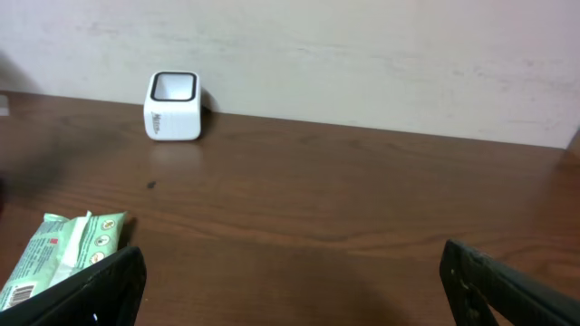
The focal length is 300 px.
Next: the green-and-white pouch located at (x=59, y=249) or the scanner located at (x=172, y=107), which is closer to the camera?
green-and-white pouch

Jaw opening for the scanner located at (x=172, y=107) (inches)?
3.5

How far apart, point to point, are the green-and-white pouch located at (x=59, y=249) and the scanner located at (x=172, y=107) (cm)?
26.8

